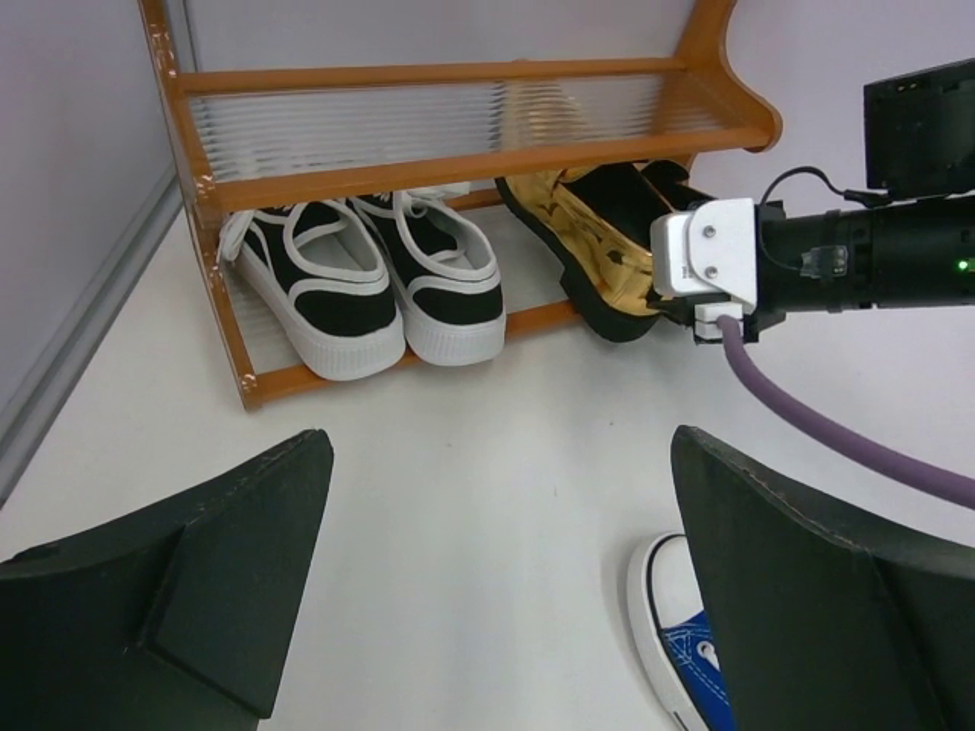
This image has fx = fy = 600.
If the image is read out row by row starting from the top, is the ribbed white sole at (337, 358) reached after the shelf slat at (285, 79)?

yes

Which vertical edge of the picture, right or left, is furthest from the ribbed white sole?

right

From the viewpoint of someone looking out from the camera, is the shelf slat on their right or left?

left

